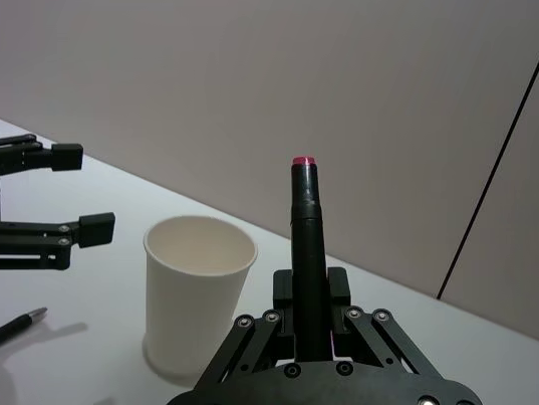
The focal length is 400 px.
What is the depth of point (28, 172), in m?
0.560
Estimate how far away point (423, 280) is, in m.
0.519
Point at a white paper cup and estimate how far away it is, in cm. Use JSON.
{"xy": [199, 297], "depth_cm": 27.9}
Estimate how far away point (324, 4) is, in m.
0.477
